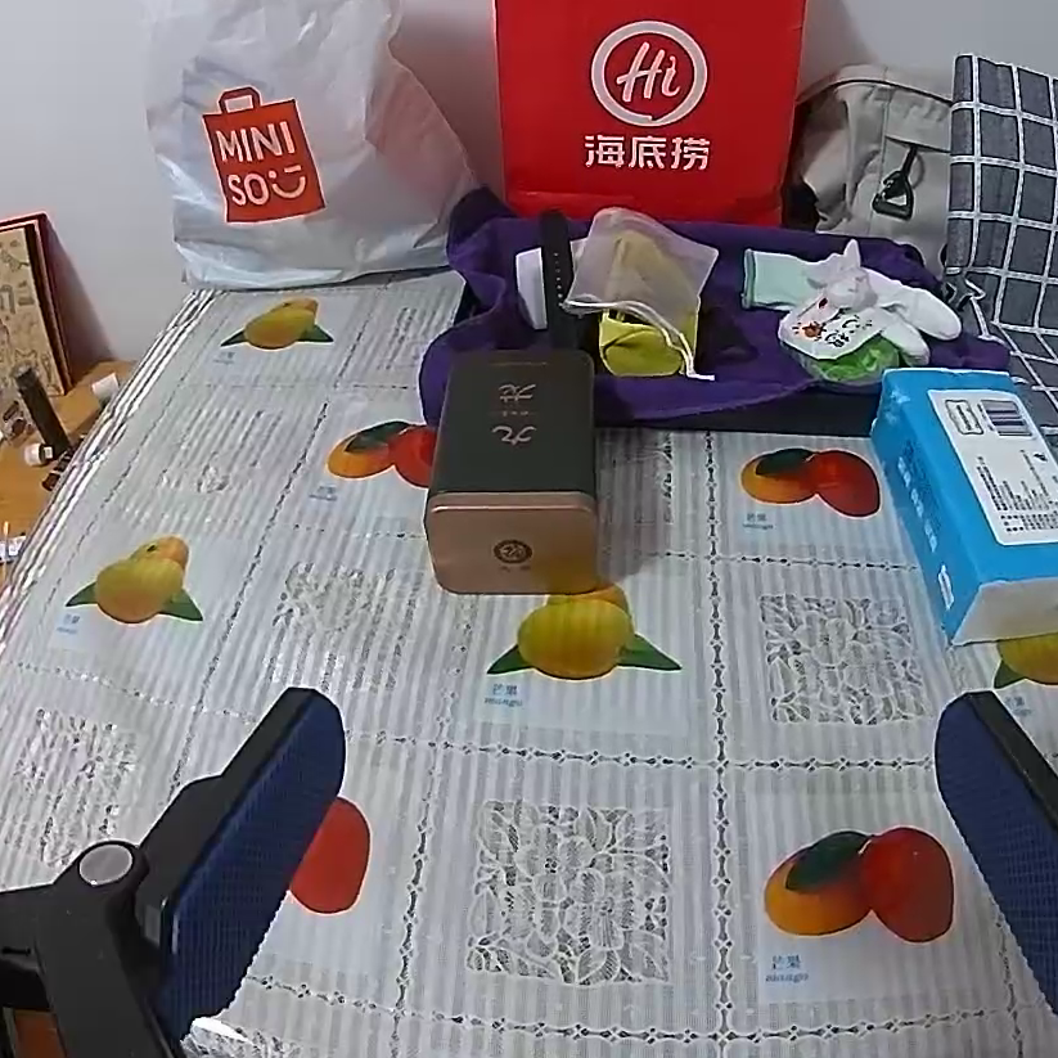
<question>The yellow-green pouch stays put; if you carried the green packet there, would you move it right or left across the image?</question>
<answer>left</answer>
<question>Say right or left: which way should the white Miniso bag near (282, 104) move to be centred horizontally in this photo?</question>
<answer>right</answer>
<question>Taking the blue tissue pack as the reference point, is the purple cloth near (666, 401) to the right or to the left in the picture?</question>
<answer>left</answer>
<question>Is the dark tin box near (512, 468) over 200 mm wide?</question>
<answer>no</answer>
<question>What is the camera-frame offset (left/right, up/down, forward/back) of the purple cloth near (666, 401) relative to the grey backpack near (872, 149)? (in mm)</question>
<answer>left by 174 mm, down by 224 mm, back by 128 mm</answer>
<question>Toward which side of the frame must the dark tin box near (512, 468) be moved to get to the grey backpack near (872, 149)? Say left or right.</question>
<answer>right</answer>
